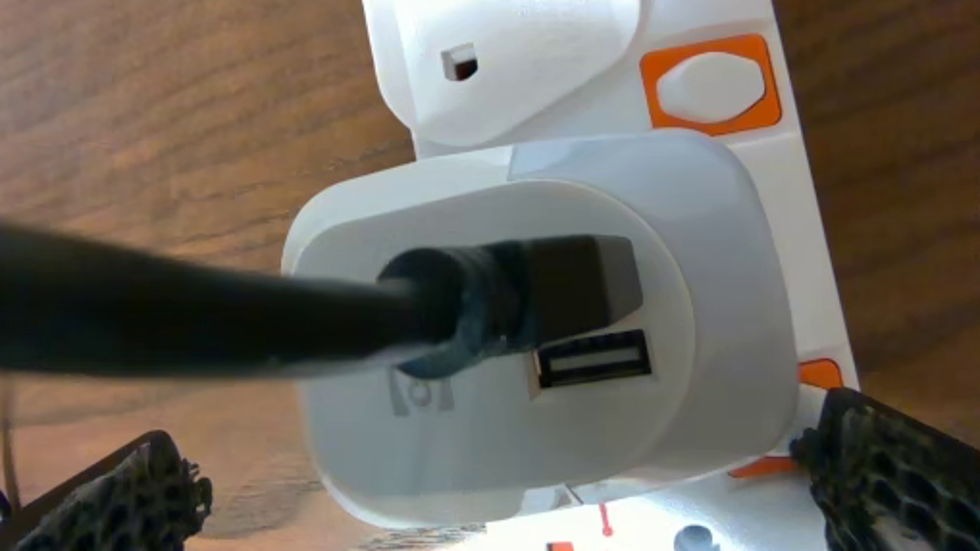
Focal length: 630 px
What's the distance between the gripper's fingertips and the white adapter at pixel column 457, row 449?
Roughly 0.02 m.
